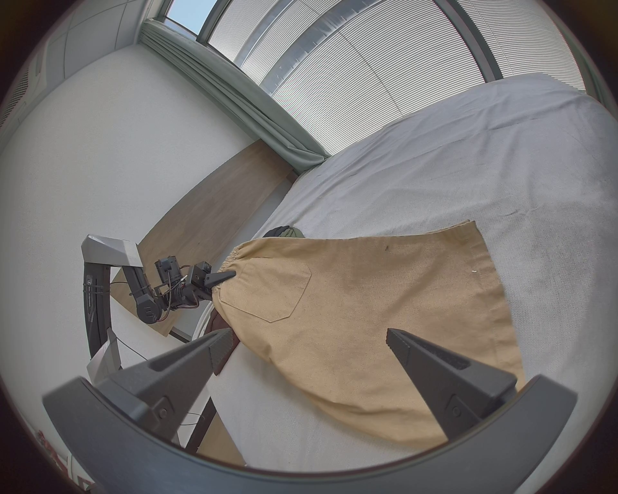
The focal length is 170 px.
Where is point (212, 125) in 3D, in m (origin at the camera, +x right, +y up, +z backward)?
(-0.748, 0.951, -1.016)

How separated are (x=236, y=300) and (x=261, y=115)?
4.341 feet

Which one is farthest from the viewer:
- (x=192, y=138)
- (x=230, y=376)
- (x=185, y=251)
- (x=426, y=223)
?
(x=192, y=138)

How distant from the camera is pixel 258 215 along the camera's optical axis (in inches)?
44.24

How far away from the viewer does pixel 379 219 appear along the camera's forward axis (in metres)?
0.335

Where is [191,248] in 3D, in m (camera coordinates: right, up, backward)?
(-0.638, -0.007, -0.806)

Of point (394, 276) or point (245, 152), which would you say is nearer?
point (394, 276)

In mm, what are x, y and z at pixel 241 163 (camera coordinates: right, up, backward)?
(-485, 617, -1096)

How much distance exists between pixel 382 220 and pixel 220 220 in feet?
3.040

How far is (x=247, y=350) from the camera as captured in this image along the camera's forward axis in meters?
0.345

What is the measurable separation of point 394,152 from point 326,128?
2.618 feet

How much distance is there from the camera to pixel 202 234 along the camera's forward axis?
0.858 metres

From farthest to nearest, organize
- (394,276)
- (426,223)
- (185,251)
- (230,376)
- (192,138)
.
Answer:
(192,138)
(185,251)
(230,376)
(426,223)
(394,276)

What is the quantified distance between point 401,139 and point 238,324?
78.7cm

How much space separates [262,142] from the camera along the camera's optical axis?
123.9 centimetres

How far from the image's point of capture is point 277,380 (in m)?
0.236

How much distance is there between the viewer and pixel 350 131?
1.026 meters

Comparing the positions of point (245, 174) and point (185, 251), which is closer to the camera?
point (185, 251)

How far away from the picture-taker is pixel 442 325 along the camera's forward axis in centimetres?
13.4

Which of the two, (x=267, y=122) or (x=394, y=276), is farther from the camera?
(x=267, y=122)

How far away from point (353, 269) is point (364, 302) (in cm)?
5.4

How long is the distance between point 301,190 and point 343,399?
3.151 feet

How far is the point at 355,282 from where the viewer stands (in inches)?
9.67
